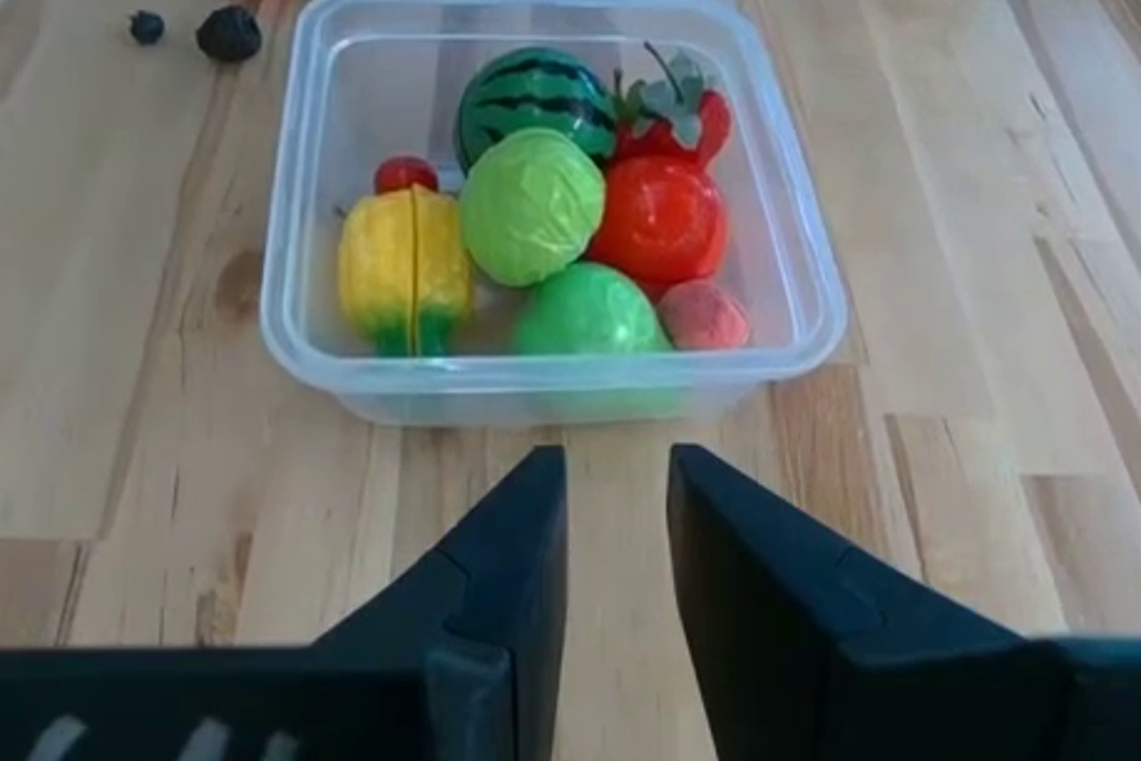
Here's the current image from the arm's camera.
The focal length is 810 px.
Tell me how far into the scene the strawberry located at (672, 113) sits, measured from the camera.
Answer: Estimated at 30.3 centimetres.
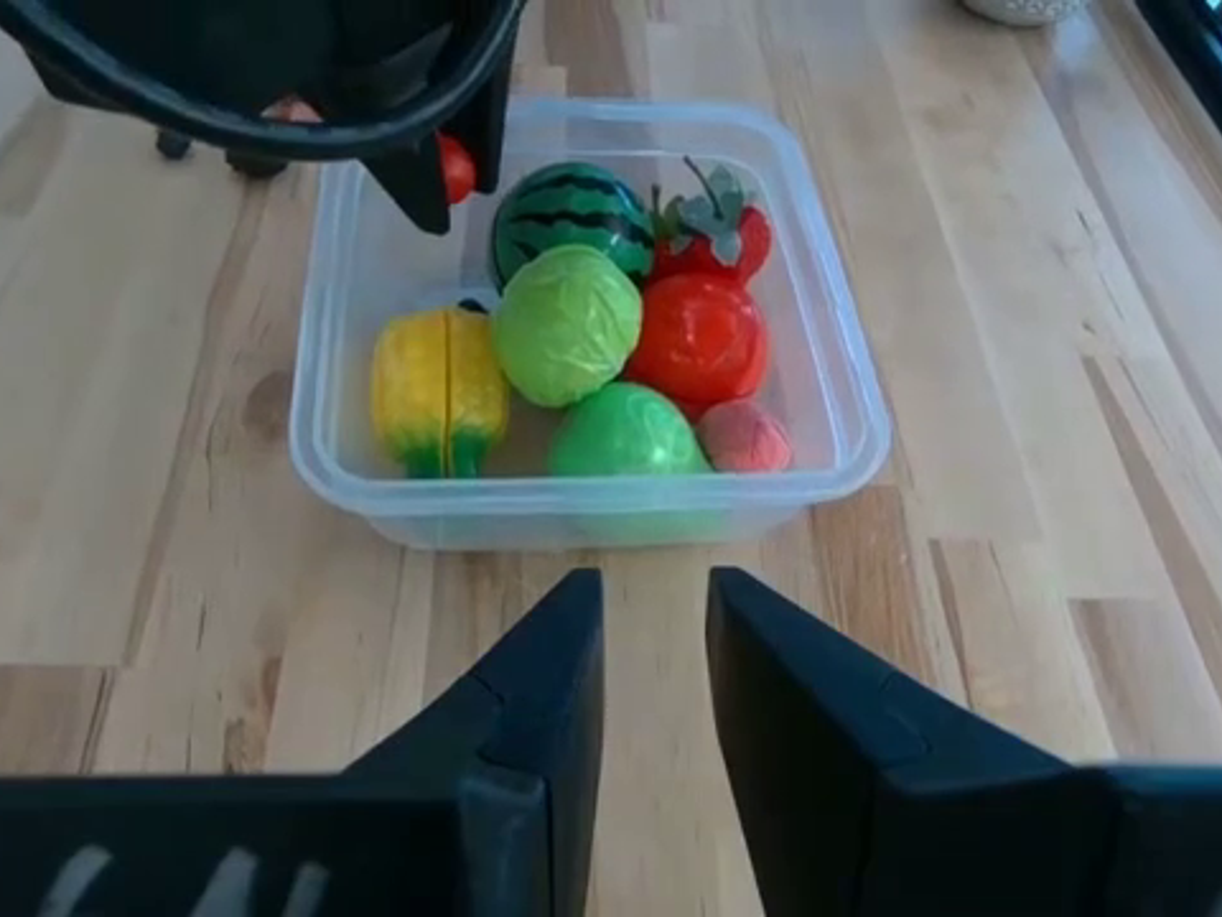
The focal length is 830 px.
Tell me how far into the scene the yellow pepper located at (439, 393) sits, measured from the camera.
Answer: Estimated at 26.7 centimetres.
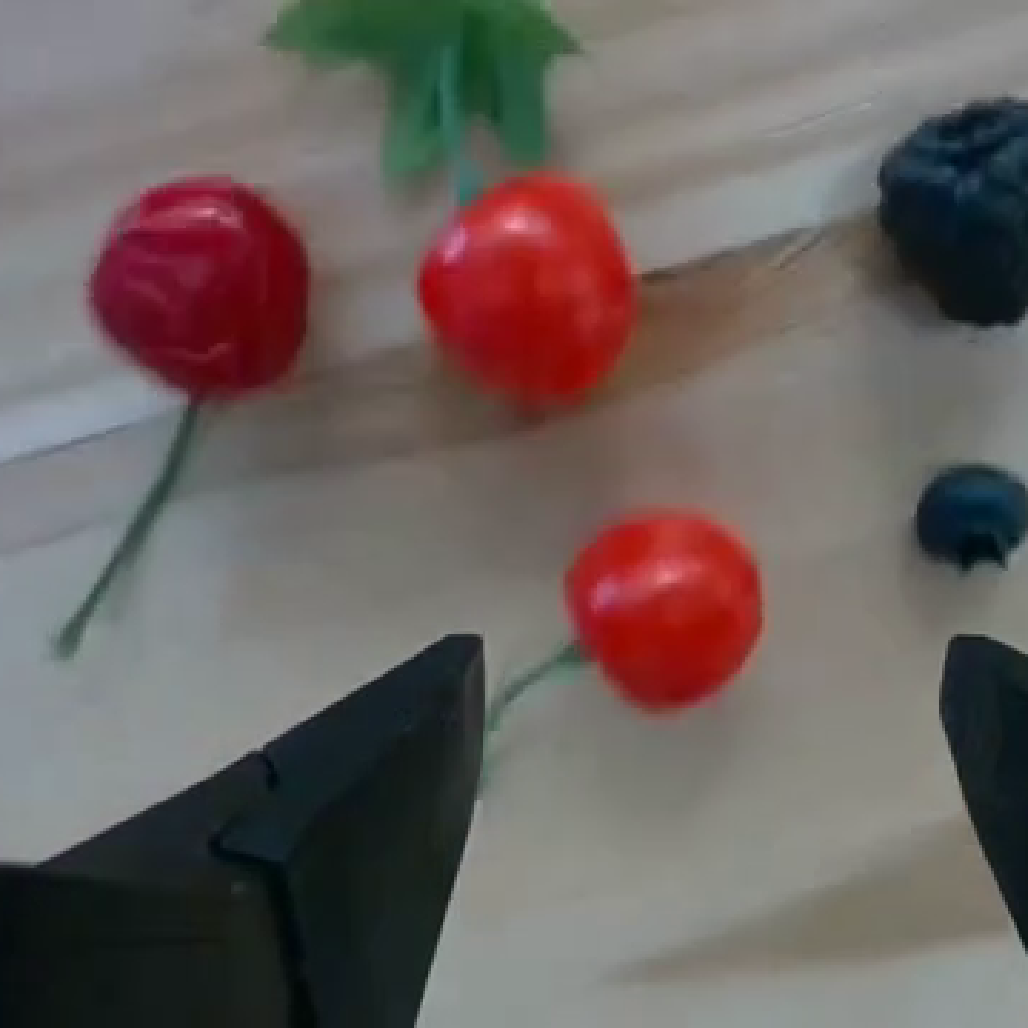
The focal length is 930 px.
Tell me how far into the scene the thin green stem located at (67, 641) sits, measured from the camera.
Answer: Estimated at 13.0 centimetres.
